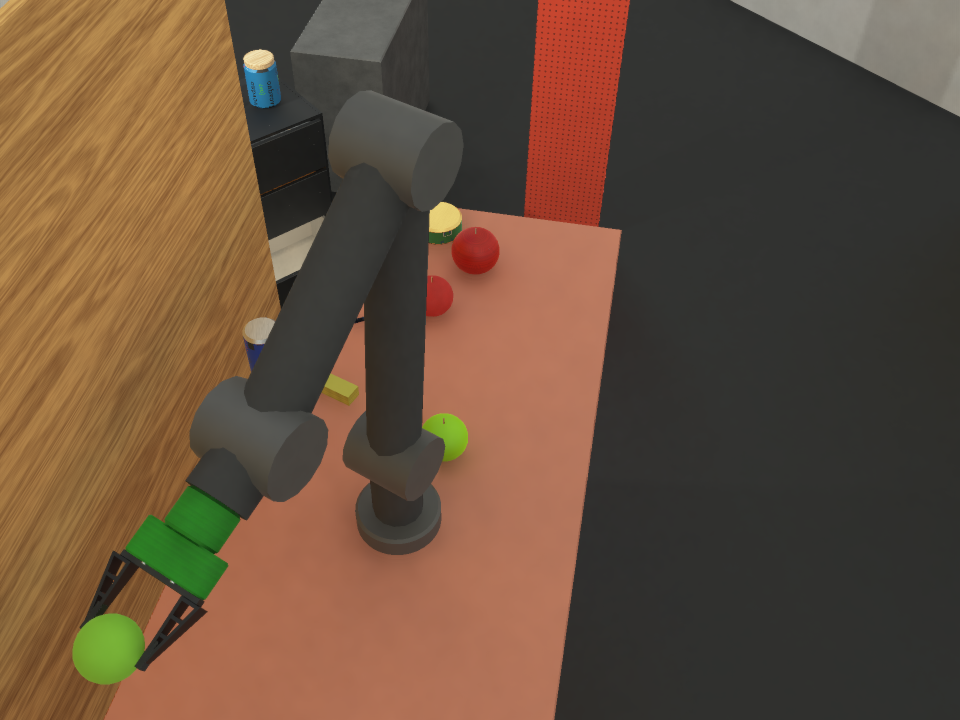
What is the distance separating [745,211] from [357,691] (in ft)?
8.288

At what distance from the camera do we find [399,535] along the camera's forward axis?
127.4cm

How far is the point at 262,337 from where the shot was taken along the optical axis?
4.513ft

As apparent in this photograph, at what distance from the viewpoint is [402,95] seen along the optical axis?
3252 millimetres

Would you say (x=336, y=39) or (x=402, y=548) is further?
(x=336, y=39)

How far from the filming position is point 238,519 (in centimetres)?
89.8

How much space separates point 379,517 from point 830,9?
11.366 ft

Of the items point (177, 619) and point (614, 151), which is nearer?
point (177, 619)

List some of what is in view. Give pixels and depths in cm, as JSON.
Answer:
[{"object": "can", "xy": [444, 223], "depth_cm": 171.0}]

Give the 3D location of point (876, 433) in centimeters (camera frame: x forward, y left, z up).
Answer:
(264.1, -107.4, -19.9)

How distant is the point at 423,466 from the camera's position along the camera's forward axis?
119.4cm

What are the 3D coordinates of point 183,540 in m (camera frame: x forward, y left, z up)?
(0.876, 0.267, -0.162)

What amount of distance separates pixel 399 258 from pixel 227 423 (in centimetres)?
23.4

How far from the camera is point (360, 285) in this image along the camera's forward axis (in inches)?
35.73

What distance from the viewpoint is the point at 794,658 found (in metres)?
2.193

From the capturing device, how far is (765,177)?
341.7cm

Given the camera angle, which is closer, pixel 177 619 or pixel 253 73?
pixel 177 619

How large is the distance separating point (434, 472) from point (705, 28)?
342.8 cm
